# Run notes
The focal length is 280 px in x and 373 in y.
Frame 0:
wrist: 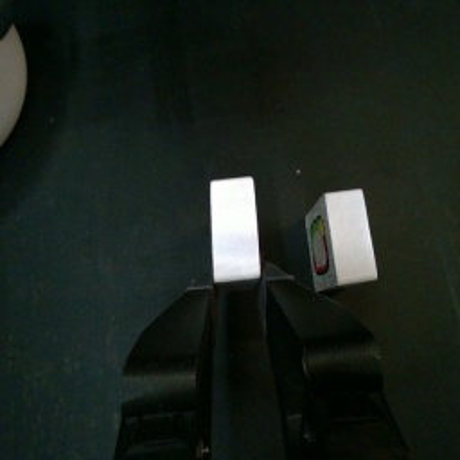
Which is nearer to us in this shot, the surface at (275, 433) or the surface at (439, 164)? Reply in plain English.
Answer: For the surface at (275, 433) versus the surface at (439, 164), closer to the camera is the surface at (275, 433).
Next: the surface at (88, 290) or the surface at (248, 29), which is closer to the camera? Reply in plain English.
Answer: Of the surface at (88, 290) and the surface at (248, 29), the lower depth value goes to the surface at (88, 290).
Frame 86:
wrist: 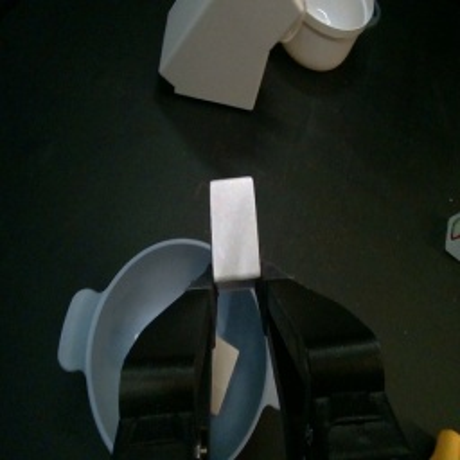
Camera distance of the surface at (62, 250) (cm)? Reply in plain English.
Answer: The z-distance from the camera to the surface at (62, 250) is 24.6 cm.
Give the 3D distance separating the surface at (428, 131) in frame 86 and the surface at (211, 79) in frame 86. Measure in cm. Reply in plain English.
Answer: Taking depth into account, the surface at (428, 131) in frame 86 and the surface at (211, 79) in frame 86 are 29.3 cm apart.
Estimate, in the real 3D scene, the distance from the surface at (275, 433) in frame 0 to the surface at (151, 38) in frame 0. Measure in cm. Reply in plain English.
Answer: Going straight from the surface at (275, 433) in frame 0 to the surface at (151, 38) in frame 0 covers 21.6 cm.
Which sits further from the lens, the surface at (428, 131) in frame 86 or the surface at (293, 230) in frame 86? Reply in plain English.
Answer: When the surface at (293, 230) in frame 86 and the surface at (428, 131) in frame 86 are compared by camera distance, the farther is the surface at (428, 131) in frame 86.
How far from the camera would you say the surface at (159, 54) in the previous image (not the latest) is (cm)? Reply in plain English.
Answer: The surface at (159, 54) in the previous image (not the latest) sits 20.2 cm from the camera.
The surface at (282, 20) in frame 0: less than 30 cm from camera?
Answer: Yes
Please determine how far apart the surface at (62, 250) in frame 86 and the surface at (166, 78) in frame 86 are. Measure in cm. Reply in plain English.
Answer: As the crow flies, the surface at (62, 250) in frame 86 to the surface at (166, 78) in frame 86 is 16.4 cm.
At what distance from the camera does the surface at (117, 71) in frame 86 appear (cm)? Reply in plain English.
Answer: The image puts the surface at (117, 71) in frame 86 at a depth of 30.8 cm.
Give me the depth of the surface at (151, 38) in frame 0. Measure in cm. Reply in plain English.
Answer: From the lens, the surface at (151, 38) in frame 0 is about 20.4 cm away.
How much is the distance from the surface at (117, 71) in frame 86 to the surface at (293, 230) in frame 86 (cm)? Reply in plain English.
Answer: The distance of the surface at (117, 71) in frame 86 from the surface at (293, 230) in frame 86 is about 23.2 cm.
